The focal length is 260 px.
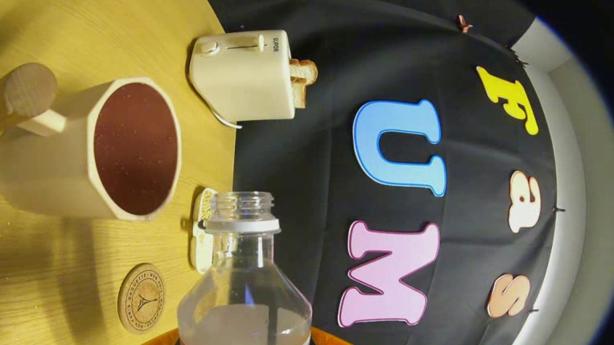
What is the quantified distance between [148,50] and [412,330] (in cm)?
102.3

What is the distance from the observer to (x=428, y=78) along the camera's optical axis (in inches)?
32.70

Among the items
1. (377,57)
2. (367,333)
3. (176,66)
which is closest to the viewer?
(176,66)

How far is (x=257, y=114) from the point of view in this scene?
19.94 inches

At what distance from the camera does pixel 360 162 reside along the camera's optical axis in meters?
0.749

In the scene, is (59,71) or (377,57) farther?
(377,57)

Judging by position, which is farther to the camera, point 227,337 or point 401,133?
point 401,133

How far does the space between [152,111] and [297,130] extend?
651mm

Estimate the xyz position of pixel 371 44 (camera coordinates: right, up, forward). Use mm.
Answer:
(259, 543, 841)

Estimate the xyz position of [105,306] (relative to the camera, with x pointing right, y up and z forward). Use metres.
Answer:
(-0.157, -0.117, 0.136)

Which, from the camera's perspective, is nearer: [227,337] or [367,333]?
[227,337]

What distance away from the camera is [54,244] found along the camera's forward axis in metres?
0.106

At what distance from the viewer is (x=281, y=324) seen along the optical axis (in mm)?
86

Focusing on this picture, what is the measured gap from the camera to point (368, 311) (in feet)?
2.201

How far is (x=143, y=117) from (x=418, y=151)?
0.783 m

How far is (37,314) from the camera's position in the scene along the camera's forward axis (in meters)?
0.069

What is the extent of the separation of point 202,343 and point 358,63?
3.043 feet

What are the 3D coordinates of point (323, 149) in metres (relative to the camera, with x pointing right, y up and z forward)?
(0.047, 0.074, 0.750)

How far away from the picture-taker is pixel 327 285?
0.678 meters

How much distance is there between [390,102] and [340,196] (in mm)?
387

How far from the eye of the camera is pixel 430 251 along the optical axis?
2.349 ft

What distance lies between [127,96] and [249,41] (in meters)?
0.328

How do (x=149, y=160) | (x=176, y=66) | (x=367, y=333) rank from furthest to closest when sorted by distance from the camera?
(x=367, y=333), (x=176, y=66), (x=149, y=160)
